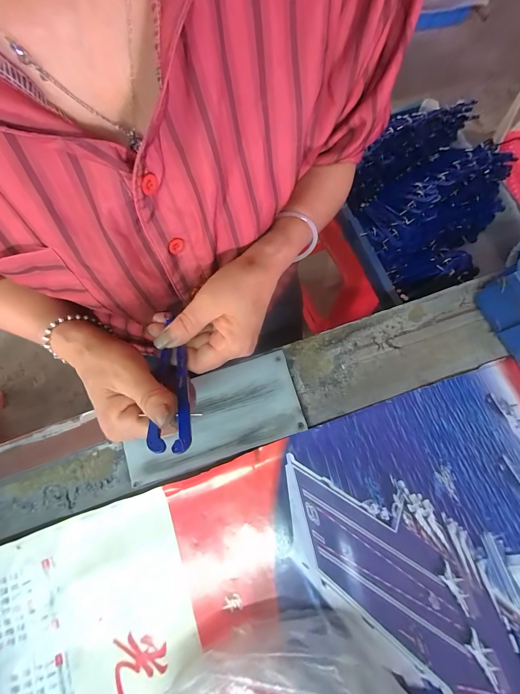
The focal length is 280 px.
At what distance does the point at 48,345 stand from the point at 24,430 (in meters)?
0.97

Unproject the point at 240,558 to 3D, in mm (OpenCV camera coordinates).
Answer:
(-20, 214, 283)

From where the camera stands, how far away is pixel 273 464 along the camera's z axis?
30.1cm

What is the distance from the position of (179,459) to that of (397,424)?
243 mm

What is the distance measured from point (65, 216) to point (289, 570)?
1.156 feet

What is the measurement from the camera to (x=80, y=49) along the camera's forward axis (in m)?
0.13

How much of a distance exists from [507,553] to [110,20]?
499 mm

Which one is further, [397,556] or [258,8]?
[397,556]

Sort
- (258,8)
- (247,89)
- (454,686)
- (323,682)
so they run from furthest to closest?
(454,686) > (323,682) > (247,89) > (258,8)

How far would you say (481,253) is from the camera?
55.6 centimetres

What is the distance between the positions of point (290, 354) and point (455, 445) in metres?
0.20

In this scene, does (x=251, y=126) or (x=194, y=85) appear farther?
(x=251, y=126)

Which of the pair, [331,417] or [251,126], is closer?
[251,126]

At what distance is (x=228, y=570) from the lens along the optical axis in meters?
0.28

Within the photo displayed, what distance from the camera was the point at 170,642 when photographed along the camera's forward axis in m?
0.27

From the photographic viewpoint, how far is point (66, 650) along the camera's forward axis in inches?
10.52

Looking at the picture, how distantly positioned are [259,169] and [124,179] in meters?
0.09

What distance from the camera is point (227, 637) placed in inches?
10.45

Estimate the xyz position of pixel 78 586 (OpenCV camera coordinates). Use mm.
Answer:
(-182, 239, 280)

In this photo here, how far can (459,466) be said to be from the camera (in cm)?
30.0

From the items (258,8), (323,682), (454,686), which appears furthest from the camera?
(454,686)

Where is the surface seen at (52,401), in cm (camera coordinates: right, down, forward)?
(-73.4, 19.1, 98.8)

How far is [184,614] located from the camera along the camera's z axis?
27.1cm
